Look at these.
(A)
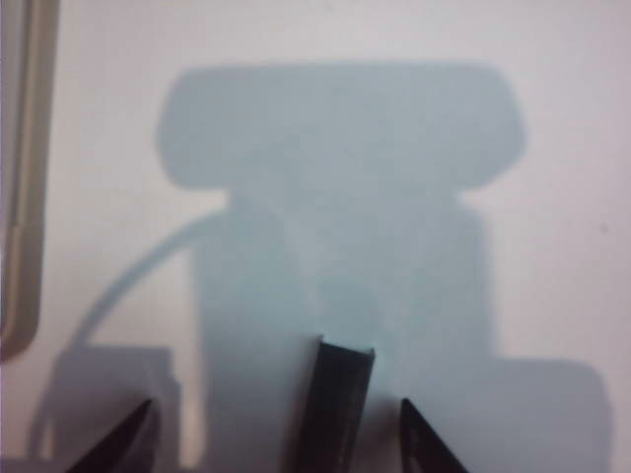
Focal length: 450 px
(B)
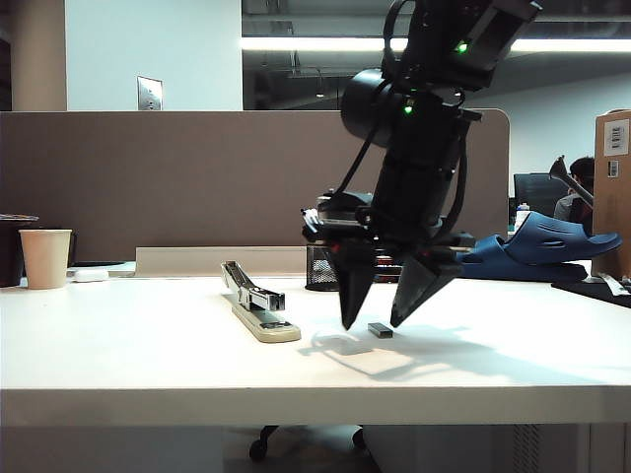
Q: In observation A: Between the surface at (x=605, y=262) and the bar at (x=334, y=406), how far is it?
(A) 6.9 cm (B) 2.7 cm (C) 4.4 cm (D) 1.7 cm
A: (A)
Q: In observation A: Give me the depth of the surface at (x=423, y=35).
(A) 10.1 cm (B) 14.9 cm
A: (A)
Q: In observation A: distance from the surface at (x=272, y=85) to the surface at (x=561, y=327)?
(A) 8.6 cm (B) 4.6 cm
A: (A)
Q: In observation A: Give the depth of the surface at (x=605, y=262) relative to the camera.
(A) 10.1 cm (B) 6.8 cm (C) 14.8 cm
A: (A)
